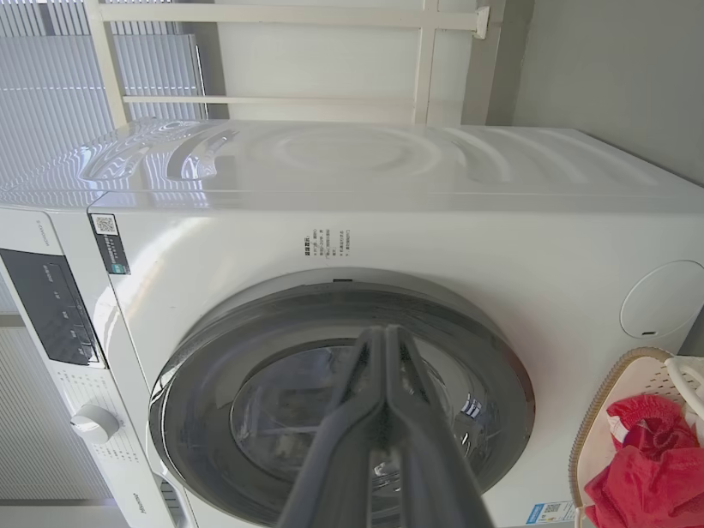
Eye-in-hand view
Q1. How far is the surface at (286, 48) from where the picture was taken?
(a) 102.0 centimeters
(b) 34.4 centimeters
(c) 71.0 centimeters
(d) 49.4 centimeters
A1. (a)

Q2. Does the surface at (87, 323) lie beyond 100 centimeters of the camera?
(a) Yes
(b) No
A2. (b)

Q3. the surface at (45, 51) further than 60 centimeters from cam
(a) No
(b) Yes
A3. (b)

